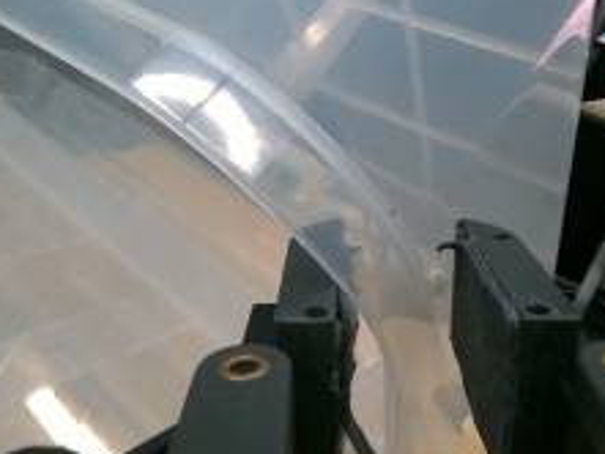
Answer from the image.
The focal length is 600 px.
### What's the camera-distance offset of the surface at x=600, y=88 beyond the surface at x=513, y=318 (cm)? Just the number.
138.3

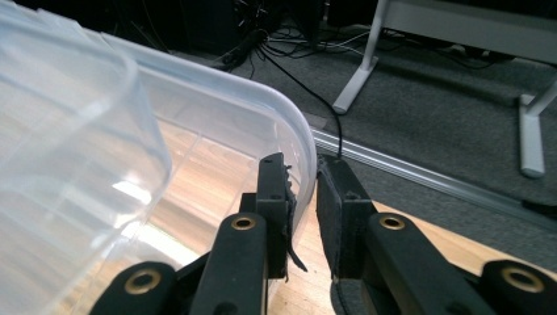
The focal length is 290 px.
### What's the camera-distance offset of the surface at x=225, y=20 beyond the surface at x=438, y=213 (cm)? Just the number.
35.7

